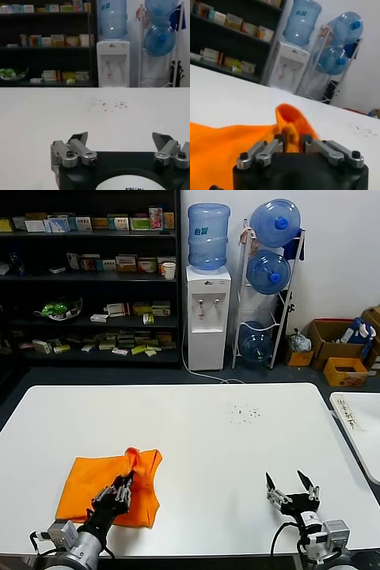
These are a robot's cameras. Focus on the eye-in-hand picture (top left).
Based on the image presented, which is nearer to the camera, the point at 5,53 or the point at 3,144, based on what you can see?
the point at 3,144

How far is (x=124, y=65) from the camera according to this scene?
5.074 feet

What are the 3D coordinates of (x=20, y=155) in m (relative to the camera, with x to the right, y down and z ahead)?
(-0.140, 0.115, 0.337)

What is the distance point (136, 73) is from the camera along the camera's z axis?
1.90m

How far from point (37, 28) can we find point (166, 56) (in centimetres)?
145.0

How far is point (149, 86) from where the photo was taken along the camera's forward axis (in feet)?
5.89

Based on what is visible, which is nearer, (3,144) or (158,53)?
(3,144)

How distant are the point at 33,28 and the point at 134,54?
1155 millimetres

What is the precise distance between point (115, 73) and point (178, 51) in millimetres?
589

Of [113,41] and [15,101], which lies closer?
[15,101]

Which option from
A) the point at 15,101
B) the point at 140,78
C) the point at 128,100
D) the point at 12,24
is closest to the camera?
the point at 128,100

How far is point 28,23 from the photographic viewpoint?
1929 millimetres

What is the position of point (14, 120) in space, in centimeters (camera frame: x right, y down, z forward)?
(-21.0, 6.6, 46.9)

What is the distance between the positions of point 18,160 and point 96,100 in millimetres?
293

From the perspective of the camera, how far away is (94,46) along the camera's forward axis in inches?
70.88

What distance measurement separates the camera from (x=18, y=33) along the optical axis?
78.58 inches

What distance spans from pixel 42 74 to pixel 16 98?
1.44 m

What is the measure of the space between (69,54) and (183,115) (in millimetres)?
1693

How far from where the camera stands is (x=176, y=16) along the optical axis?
4.436 feet

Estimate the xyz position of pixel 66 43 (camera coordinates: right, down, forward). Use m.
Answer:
(-0.293, -0.553, 1.842)

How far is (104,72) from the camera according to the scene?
5.255 feet

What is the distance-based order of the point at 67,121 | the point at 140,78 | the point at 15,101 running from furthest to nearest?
the point at 140,78, the point at 15,101, the point at 67,121

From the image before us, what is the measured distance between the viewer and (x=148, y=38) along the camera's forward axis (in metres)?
1.45
